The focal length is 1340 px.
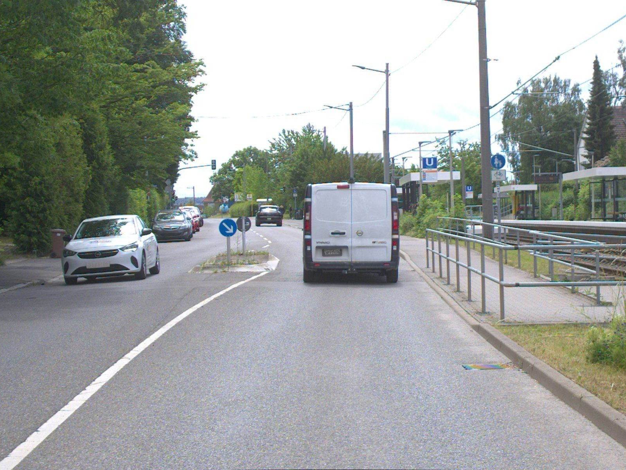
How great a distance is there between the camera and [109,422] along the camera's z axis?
30.5 ft

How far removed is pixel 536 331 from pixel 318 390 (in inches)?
195

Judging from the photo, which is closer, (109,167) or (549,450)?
(549,450)

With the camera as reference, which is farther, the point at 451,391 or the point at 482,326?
the point at 482,326

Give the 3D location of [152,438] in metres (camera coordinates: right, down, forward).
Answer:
(-1.05, 1.31, 8.74)

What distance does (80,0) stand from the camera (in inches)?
1161

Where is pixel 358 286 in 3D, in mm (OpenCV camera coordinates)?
(838, 936, 24807)

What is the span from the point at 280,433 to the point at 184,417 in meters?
1.05

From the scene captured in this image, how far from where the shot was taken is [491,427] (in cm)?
915

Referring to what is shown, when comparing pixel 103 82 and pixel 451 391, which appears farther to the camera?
pixel 103 82

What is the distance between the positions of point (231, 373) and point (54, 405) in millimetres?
2308

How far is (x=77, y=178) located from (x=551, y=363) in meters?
36.4

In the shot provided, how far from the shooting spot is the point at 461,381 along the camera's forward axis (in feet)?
38.0

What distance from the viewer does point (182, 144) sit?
6958cm

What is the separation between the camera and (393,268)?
24558mm

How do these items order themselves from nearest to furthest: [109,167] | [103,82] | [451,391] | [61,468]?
[61,468] → [451,391] → [103,82] → [109,167]

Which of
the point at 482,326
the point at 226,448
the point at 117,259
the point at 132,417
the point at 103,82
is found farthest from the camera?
the point at 103,82

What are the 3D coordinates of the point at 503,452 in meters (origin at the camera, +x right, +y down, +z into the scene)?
(1.20, 1.36, 8.42)

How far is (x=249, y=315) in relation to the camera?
1849 centimetres

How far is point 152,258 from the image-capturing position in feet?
95.6

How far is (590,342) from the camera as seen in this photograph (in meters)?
13.9

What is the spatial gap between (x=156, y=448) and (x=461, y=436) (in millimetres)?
2024

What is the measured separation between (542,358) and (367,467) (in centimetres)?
472
